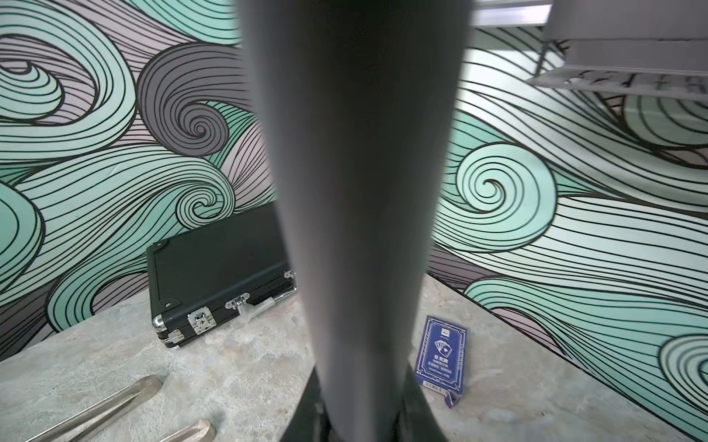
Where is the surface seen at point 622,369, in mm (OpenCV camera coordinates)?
(347, 187, 328)

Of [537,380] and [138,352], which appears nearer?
[537,380]

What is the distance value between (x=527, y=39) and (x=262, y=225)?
0.504 metres

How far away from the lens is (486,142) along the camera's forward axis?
1.174ft

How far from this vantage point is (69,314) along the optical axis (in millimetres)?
444

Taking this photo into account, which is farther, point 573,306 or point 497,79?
point 573,306

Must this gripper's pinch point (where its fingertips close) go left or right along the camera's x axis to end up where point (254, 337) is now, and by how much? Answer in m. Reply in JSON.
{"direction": "left", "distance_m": 0.168}

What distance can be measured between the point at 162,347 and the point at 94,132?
13.13 inches

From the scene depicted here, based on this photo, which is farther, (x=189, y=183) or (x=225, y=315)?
(x=189, y=183)

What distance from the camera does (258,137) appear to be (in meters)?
0.578

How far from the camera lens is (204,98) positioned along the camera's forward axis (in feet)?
1.573

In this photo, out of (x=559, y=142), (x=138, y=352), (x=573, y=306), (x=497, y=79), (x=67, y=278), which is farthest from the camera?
(x=67, y=278)

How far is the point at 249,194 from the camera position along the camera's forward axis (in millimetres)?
609

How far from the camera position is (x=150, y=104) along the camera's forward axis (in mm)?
430

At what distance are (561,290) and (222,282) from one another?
50.7cm

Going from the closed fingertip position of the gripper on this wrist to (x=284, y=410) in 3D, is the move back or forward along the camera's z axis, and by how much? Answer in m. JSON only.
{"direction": "forward", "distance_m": 0.215}

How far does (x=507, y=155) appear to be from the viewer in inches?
13.60

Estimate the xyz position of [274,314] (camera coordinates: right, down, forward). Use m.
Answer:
(-0.148, 0.152, 0.425)

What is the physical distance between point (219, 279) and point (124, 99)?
1.033ft

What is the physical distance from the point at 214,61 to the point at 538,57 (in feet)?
1.733

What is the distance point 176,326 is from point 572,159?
56.3cm

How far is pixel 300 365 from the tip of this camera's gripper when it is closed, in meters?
0.310

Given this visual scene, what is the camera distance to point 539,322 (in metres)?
0.388

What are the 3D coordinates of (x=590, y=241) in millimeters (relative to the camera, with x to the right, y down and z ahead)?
(288, 27, 311)

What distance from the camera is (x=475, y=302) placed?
457 mm

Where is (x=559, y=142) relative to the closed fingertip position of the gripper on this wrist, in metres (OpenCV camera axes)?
(0.239, -0.136, 0.204)

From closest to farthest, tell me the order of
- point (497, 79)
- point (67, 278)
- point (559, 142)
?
1. point (559, 142)
2. point (497, 79)
3. point (67, 278)
